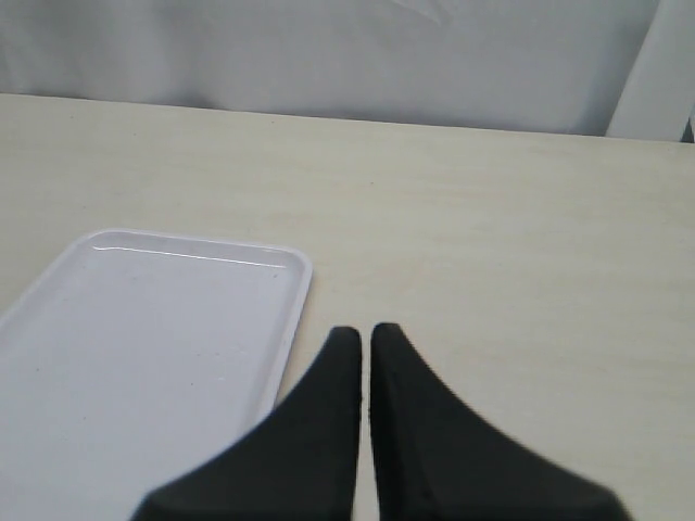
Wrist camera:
From the spot at pixel 290,113, how far is the tray at pixel 129,357? Round it. Write numbers in words. Forty-two centimetres
From the spot at pixel 395,116, how far is the spot at pixel 141,340? Round it. Write numbers in words. Forty-three centimetres
From the spot at pixel 599,195, how far is the spot at pixel 427,29? Round it. Write numbers in words. Twenty-six centimetres
